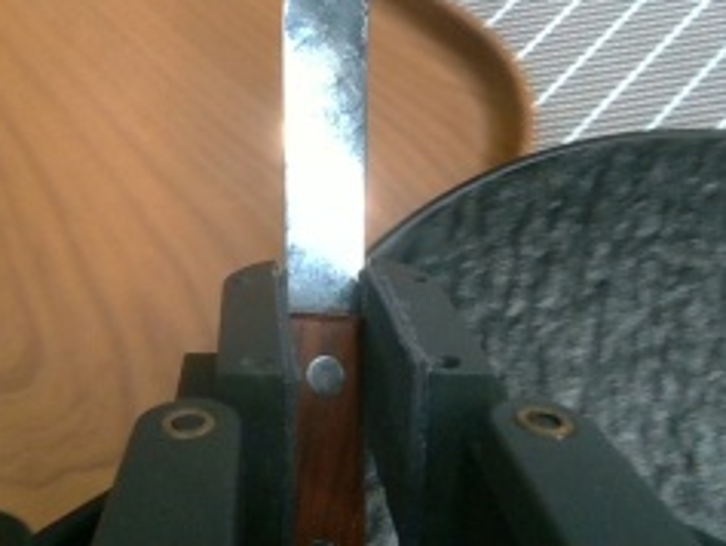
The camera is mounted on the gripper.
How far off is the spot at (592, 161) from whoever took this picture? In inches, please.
About 6.3in from the camera.
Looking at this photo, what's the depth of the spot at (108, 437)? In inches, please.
The depth is 5.8in.
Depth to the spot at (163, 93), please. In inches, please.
6.9in or so.
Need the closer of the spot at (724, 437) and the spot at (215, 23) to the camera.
I'd say the spot at (724, 437).
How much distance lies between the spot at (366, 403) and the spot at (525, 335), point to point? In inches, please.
Roughly 2.7in in a straight line.
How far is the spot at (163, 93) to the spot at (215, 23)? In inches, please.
Estimated: 1.0in.
